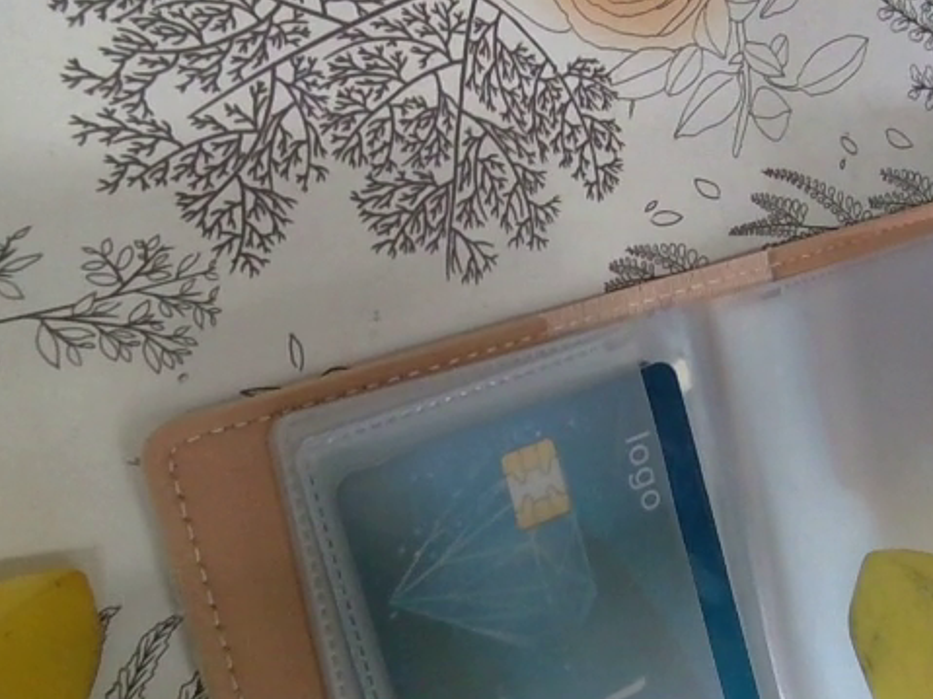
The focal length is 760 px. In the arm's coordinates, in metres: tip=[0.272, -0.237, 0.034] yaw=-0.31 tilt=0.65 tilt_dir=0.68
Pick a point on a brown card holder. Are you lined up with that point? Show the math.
Brown card holder: at (228, 553)
Spot straight below the gripper: (437, 574)
Gap right in the image ≈ -0.028 m
Gap up in the image ≈ 0.005 m
Image right, in the arm's axes = (cos(yaw), sin(yaw)) = (cos(-0.31), sin(-0.31)) = (0.952, -0.305)
Image up, in the arm's axes = (-sin(yaw), cos(yaw)) = (0.305, 0.952)
Move = gap right × image right + gap up × image up = -0.028 × (0.952, -0.305) + 0.005 × (0.305, 0.952) = (-0.025, 0.013) m
Goal = tip + move = (0.272, -0.237) + (-0.025, 0.013) = (0.247, -0.224) m
Distance to move = √((-0.025)² + 0.013²) = 0.028 m
Lined up (within 0.02 m)? 0.028 ≥ 0.02, so no
